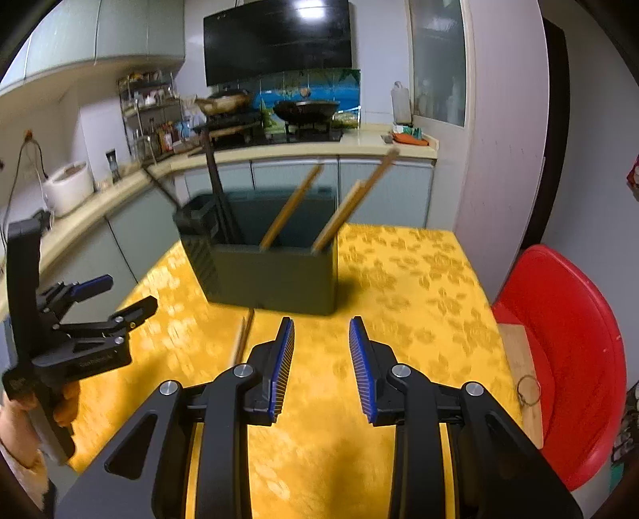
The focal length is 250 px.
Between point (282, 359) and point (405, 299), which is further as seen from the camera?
point (405, 299)

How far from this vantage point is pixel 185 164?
0.95 m

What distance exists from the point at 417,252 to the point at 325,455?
0.39m

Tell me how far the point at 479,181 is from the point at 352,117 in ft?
3.00

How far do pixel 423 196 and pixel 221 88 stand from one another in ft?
4.43

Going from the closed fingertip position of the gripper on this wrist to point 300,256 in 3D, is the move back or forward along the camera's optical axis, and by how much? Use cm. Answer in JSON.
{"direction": "forward", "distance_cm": 15.0}

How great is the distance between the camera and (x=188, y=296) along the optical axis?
39.2cm

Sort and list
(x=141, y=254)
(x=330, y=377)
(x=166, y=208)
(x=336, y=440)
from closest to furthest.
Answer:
(x=336, y=440) → (x=330, y=377) → (x=141, y=254) → (x=166, y=208)

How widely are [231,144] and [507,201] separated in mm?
1187

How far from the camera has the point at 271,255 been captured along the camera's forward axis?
285mm

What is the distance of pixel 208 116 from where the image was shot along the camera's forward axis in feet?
3.29

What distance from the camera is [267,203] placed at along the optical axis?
29.2 cm

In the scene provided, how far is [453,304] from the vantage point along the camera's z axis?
34.3 cm

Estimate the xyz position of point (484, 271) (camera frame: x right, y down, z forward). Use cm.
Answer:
(63.1, 2.4, 78.7)

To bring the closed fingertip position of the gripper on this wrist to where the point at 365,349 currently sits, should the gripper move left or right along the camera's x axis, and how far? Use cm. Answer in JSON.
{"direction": "right", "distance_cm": 1.8}

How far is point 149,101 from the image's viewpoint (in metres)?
0.91

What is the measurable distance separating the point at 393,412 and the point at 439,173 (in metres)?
0.95

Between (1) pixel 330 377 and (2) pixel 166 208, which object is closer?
(1) pixel 330 377

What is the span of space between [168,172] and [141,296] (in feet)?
2.77

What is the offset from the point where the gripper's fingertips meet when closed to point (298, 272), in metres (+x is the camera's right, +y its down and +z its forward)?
(-0.025, -0.027, 0.168)

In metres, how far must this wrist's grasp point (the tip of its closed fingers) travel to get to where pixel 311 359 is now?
0.18

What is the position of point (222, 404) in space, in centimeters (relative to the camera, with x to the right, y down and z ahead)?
(-2.9, 4.2, 6.2)

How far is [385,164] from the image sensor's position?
0.23 metres

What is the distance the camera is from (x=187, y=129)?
1.20 m

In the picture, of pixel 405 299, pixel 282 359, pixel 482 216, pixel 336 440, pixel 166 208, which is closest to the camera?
pixel 282 359

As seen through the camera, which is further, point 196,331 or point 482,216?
point 482,216

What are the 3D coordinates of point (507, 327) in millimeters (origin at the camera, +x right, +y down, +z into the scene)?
(554, 185, 548)
